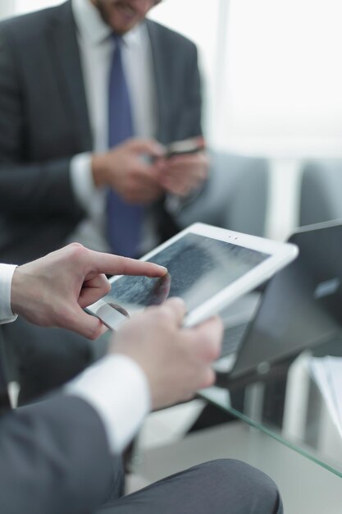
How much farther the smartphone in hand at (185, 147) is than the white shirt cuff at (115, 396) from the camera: 0.8 metres.
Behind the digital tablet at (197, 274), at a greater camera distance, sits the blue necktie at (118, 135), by 0.7 metres.
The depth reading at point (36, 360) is 1.5 metres.
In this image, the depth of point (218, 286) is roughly 1.0 metres.
